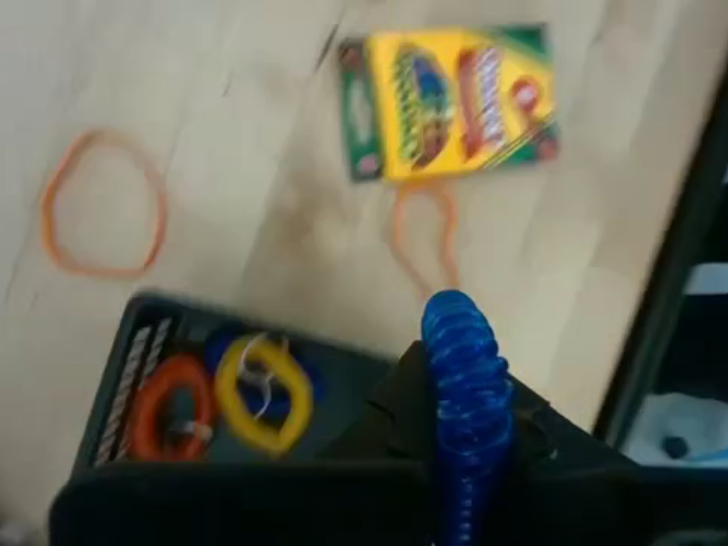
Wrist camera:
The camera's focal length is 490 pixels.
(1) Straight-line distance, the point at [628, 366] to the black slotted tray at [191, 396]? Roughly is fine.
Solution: Roughly 10 in.
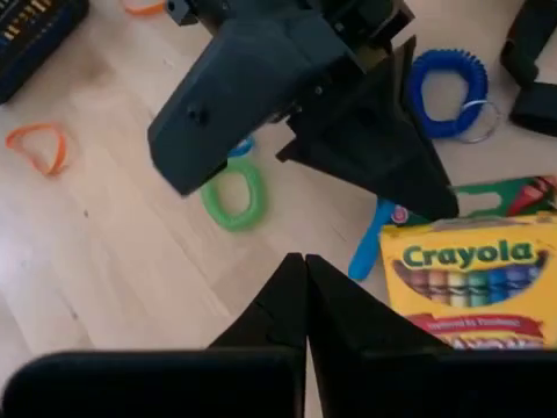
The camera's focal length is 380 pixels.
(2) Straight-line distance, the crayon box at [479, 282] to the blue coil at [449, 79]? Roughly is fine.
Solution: Roughly 5 in.
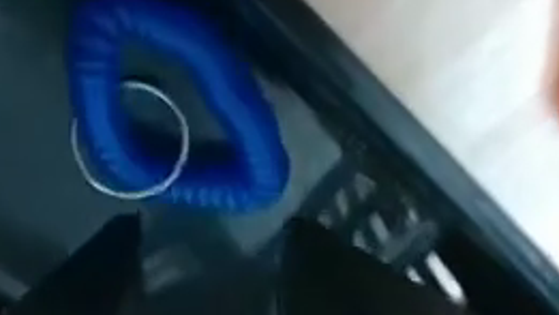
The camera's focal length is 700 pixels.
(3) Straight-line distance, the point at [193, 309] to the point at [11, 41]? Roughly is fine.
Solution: Roughly 3 in.
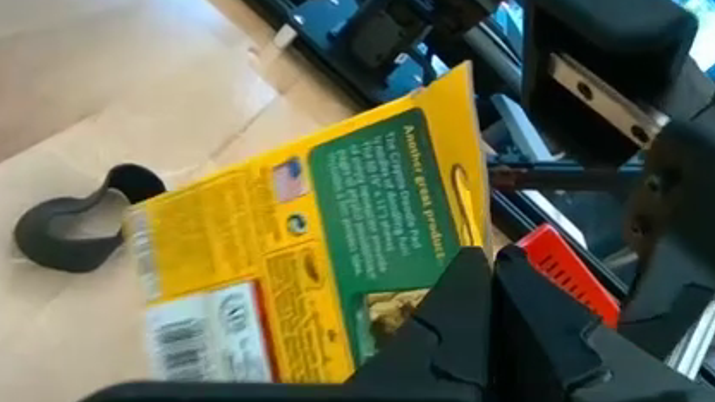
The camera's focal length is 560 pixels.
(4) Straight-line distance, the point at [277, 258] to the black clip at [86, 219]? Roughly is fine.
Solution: Roughly 5 in.
